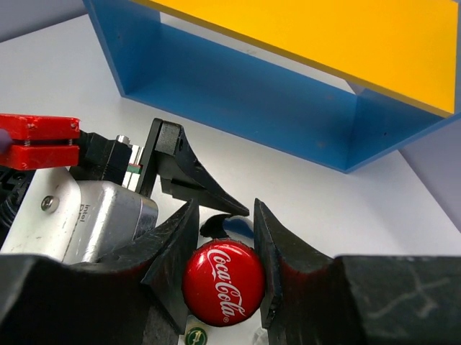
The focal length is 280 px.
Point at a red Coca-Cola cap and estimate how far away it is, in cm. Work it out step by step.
Location: (223, 279)
Edges: (223, 240), (223, 325)
Size in pixels = 325 - 240 = 85 px
Real size ≈ 2.7 cm
Depth = focal length * real size / size in pixels = 280 * 2.7 / 85 = 8.9 cm
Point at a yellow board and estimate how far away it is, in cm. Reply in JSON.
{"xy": [392, 47], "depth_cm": 37.4}
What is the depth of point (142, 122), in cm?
57.2
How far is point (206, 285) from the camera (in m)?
0.086
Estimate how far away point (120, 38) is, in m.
0.467
